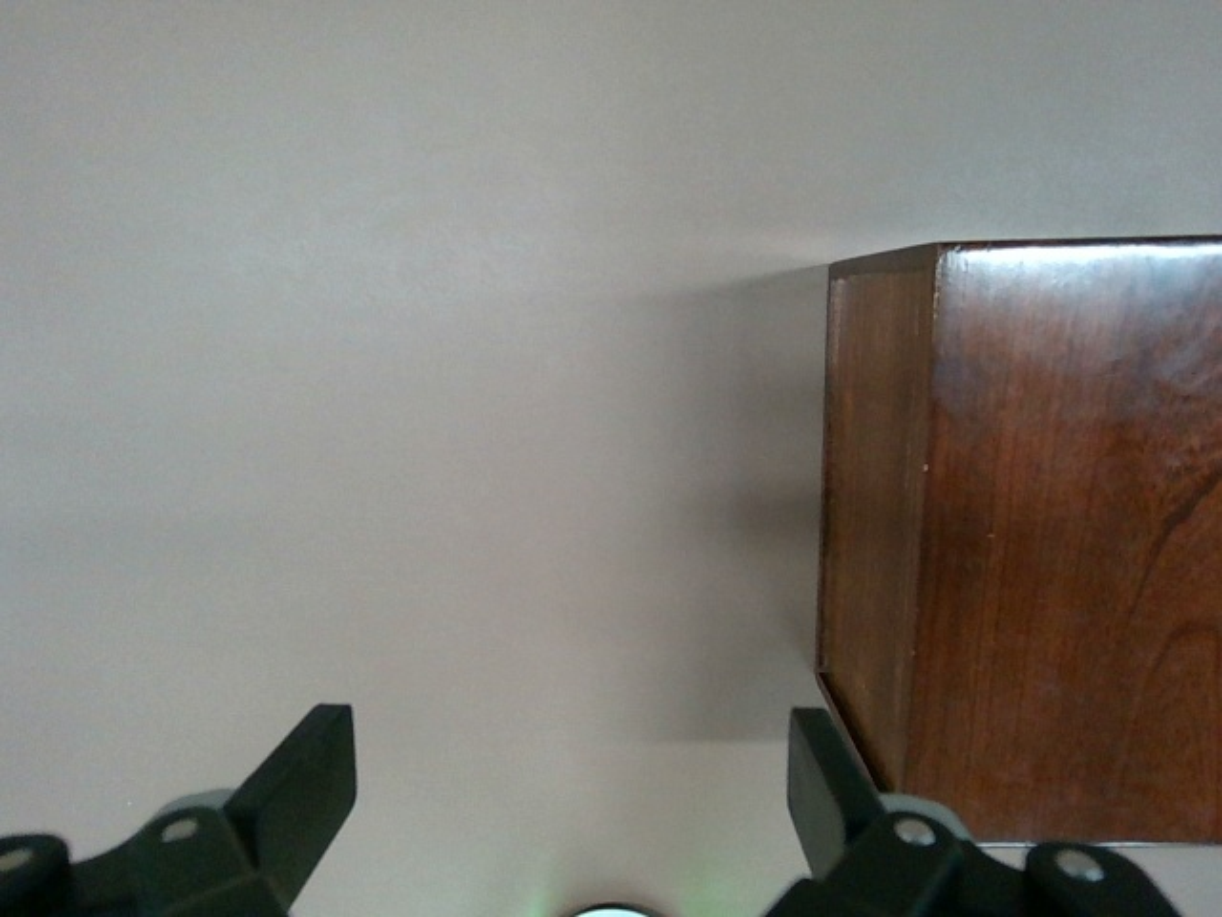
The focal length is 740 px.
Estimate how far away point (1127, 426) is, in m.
0.38
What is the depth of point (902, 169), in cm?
55.3
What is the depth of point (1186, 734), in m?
0.41
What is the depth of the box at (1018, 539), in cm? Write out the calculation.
Physical span ~ 33.6 cm
Edges: (1018, 241), (1018, 837)
Span in pixels = 837 - 241 = 596 px
Depth = focal length * physical span / span in pixels = 740 * 33.6 / 596 = 41.7 cm
